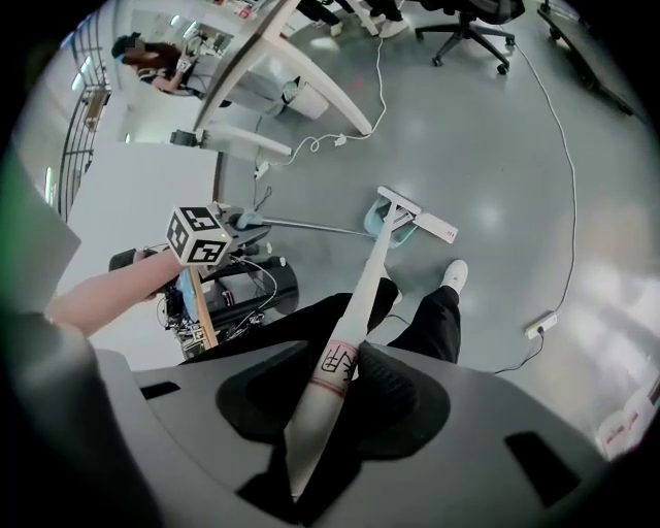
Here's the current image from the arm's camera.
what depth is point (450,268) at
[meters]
0.625 m
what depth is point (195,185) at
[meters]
2.032 m
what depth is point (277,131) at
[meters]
1.232 m
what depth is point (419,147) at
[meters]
0.633 m
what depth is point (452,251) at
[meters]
0.635 m
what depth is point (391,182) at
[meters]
0.753 m
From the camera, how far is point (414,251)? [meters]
0.743 m
